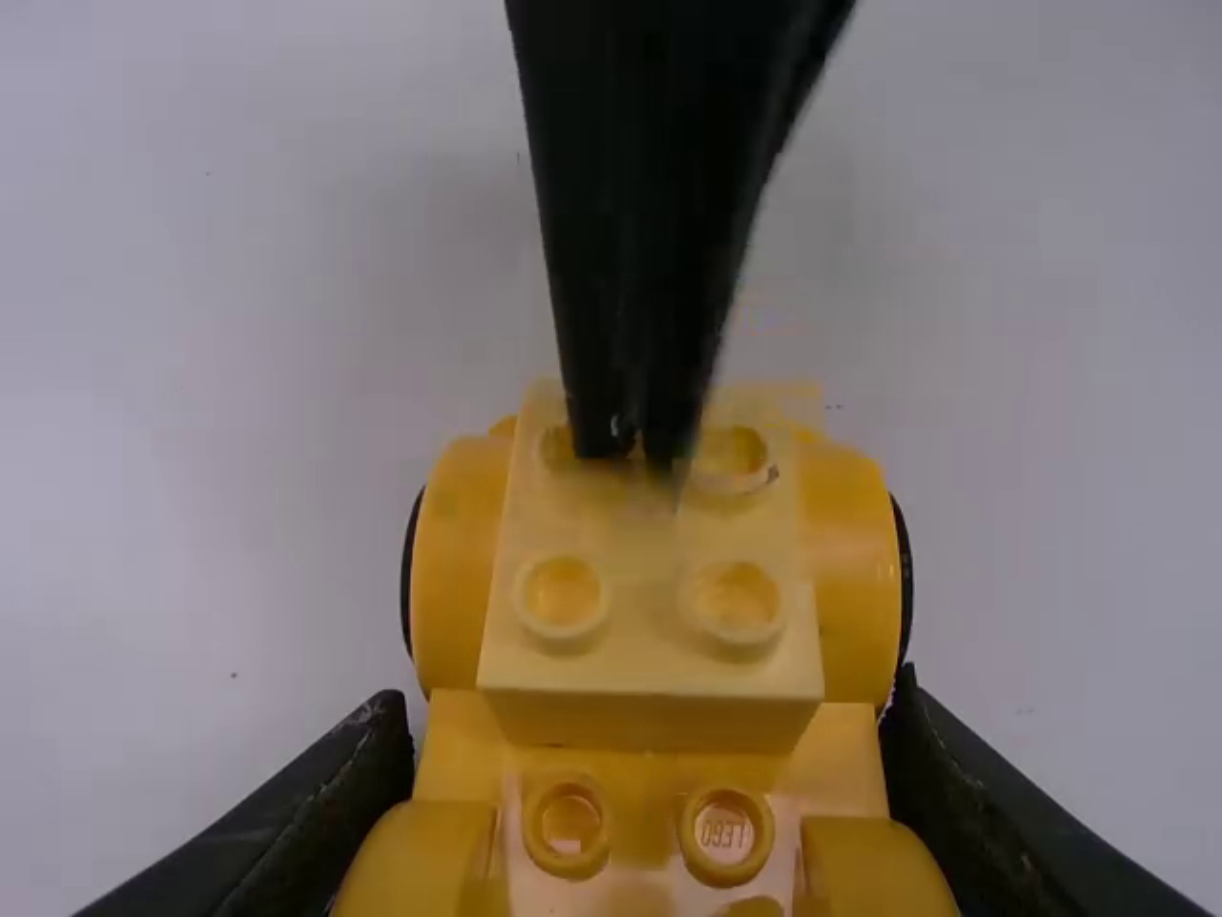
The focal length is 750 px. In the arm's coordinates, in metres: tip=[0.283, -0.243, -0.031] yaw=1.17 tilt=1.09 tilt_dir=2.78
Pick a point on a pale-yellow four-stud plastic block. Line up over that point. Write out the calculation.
Pale-yellow four-stud plastic block: at (650, 658)
Spot straight below the gripper: (631, 736)
Offset right in the picture ≈ 0.004 m
Offset up in the picture ≈ -0.002 m
Picture right, in the arm's axes = (cos(yaw), sin(yaw)) = (cos(1.17), sin(1.17)) = (0.390, 0.921)
Picture up, in the arm's axes = (-sin(yaw), cos(yaw)) = (-0.921, 0.390)
Move = offset right × picture right + offset up × picture up = 0.004 × (0.390, 0.921) + (-0.002) × (-0.921, 0.390) = (0.003, 0.003) m
Target = tip + move = (0.283, -0.243) + (0.003, 0.003) = (0.286, -0.240) m
Length of the move = √(0.003² + 0.003²) = 0.004 m
Lined up before the move (within 0.02 m)? 0.004 < 0.02, so yes
